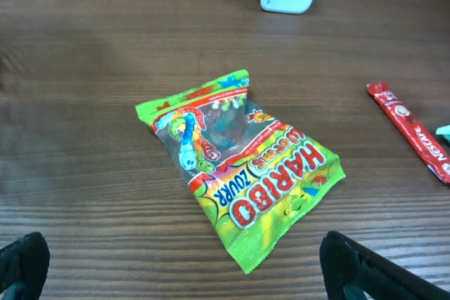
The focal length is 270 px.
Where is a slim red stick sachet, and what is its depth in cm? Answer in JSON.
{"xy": [430, 151], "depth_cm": 30.5}
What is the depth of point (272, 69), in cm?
37.2
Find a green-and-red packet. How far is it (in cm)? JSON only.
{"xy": [259, 172], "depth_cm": 24.1}
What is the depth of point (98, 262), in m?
0.21
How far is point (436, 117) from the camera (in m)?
0.35
